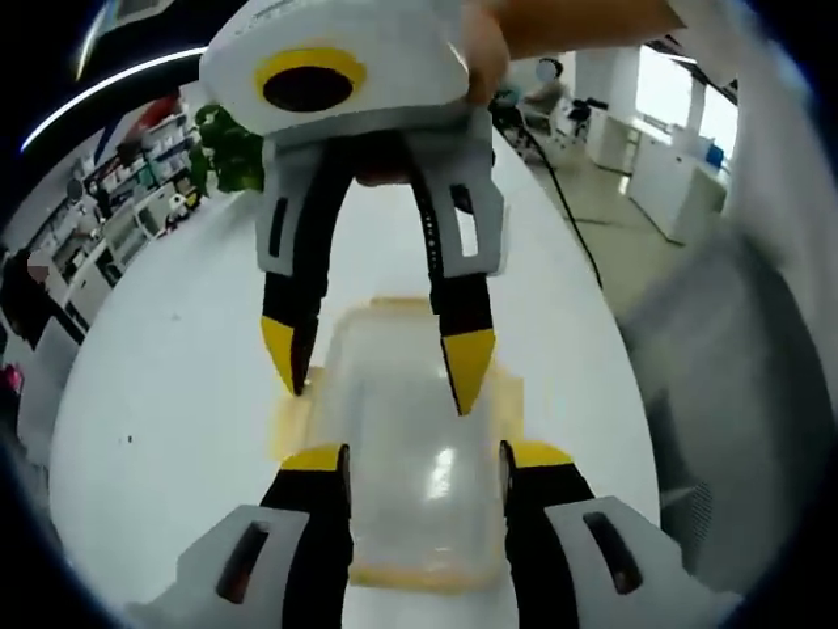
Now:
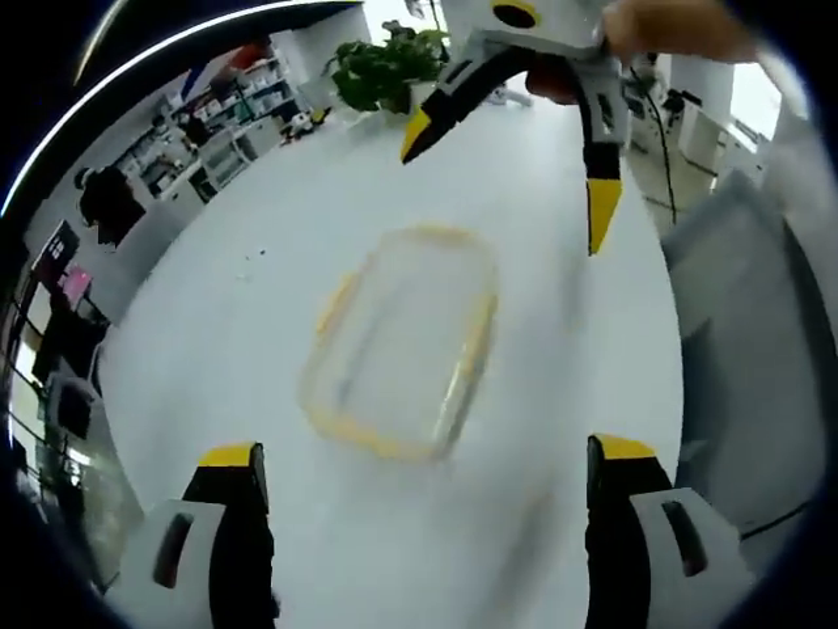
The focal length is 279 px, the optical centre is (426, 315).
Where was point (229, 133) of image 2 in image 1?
[131, 206]
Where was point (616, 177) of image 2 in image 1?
moved
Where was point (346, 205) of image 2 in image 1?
[195, 371]
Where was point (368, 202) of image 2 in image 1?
[216, 369]
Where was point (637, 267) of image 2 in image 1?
[603, 429]
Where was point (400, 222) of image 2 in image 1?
[251, 416]
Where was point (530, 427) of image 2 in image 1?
out of view
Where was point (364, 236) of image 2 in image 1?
[216, 440]
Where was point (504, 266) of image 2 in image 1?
[403, 501]
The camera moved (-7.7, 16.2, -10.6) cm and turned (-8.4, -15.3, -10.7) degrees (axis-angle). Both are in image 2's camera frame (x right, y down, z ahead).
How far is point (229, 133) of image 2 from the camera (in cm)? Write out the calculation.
Match in image 1: (131, 206)
Lens distortion: too large to triangulate
Depth: about 174.5 cm
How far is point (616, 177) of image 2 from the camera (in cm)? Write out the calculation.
Match in image 1: it moved, so can't triangulate
Depth: about 12.0 cm
